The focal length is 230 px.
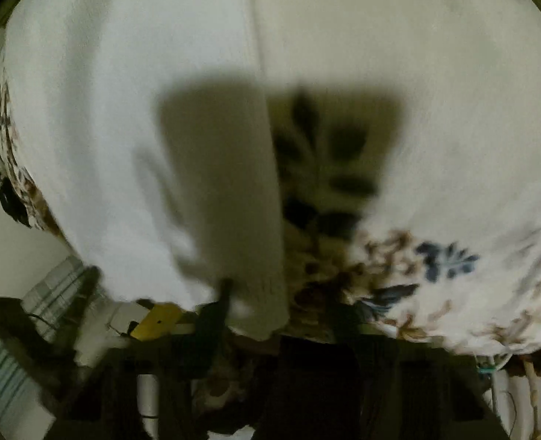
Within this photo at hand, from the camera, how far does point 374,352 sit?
6.5cm

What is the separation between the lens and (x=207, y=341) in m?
0.078

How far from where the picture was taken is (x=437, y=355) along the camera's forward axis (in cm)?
5.4

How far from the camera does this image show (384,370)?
0.056m

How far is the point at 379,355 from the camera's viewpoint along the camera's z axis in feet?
0.206

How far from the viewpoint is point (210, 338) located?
0.080 m

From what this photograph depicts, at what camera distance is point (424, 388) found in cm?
4.5

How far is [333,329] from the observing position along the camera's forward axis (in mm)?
85
